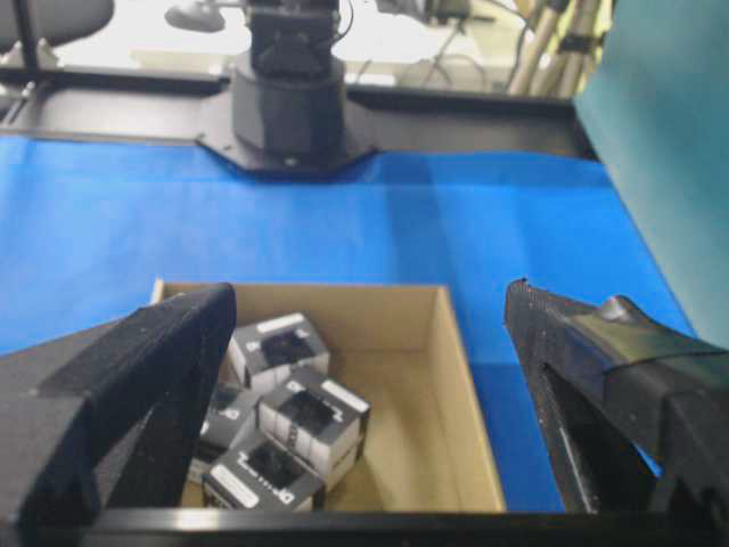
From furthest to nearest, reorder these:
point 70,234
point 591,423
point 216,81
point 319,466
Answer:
1. point 216,81
2. point 70,234
3. point 319,466
4. point 591,423

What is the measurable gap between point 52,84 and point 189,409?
932 mm

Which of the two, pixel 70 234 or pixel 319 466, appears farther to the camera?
pixel 70 234

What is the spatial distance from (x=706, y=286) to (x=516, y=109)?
0.43 meters

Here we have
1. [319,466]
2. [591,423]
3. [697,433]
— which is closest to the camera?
[697,433]

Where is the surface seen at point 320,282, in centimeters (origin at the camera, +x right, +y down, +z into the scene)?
(-3.6, -0.2, 67.5)

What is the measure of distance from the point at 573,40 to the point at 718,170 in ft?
1.76

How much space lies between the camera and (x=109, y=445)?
0.10m

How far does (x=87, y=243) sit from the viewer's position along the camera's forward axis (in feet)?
2.25

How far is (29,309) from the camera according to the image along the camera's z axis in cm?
60.9

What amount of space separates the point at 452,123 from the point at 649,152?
260 mm

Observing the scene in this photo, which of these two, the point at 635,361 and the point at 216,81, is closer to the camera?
the point at 635,361

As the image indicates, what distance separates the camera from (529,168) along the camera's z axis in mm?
869

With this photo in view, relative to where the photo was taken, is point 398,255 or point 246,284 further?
point 398,255

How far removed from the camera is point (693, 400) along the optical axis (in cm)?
8.7

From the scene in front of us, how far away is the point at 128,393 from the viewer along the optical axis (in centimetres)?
10.0

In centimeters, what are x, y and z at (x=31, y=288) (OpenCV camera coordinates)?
(-28.0, 0.4, 62.9)

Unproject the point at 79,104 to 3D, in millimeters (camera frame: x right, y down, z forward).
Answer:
(-346, -221, 910)

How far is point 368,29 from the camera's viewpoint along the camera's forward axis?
52.47 inches

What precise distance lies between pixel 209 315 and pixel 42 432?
56mm

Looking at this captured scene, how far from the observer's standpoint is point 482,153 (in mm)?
886

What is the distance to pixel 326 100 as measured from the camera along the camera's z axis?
0.81 meters

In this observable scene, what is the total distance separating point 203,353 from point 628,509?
0.250 feet
